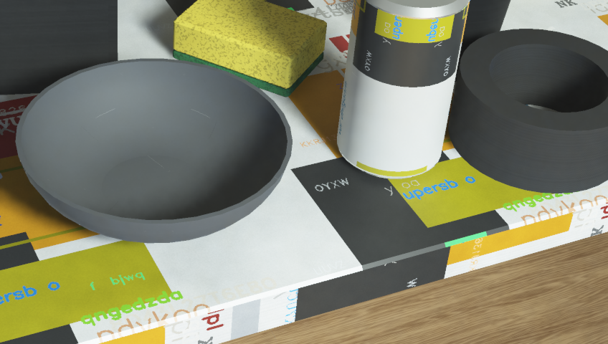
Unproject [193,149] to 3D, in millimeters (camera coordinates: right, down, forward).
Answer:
(-68, -14, 795)

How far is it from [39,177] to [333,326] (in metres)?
0.886

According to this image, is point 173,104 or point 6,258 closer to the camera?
point 6,258

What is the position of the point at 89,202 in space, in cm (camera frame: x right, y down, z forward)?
(-12.3, 1.8, 74.8)

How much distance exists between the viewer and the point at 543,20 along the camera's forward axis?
0.961 m

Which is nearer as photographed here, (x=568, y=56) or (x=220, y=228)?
(x=220, y=228)

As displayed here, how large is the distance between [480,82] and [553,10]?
0.657 ft

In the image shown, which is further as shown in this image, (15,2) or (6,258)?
(15,2)

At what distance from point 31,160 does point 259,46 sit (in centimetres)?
18.3

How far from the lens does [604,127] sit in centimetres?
77.5

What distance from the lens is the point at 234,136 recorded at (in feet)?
2.594

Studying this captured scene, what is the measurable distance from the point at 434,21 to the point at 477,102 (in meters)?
0.085

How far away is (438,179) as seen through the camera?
80.0 cm

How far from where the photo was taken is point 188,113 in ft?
2.636

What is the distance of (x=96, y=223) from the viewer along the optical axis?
0.687 meters

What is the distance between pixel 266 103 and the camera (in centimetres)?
77.7

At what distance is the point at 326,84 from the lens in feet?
2.860

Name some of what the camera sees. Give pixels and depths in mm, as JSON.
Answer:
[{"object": "bowl", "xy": [153, 148], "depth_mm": 793}]
